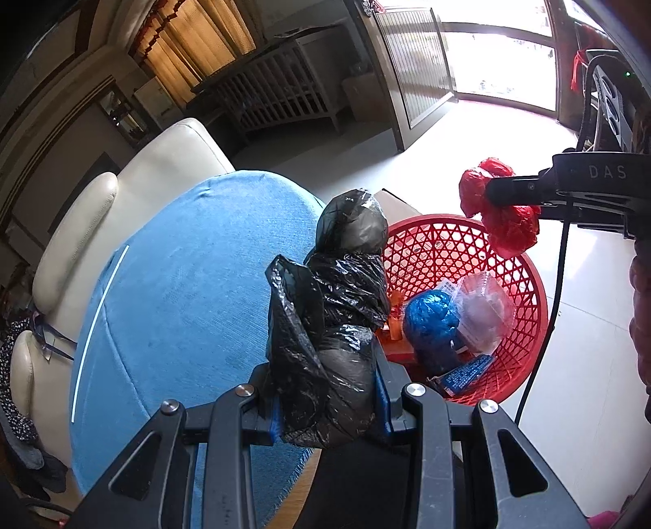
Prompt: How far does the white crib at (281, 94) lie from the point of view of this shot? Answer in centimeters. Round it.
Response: Roughly 158 centimeters.

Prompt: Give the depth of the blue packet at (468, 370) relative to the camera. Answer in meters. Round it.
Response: I'd say 0.24 meters.

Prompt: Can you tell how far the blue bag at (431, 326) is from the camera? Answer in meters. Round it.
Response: That's 0.26 meters.

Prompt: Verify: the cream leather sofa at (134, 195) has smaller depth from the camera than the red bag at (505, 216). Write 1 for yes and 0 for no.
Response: 0

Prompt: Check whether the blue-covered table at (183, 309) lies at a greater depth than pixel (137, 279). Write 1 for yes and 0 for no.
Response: 0

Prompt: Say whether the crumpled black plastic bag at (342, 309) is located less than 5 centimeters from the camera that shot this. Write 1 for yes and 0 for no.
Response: 0

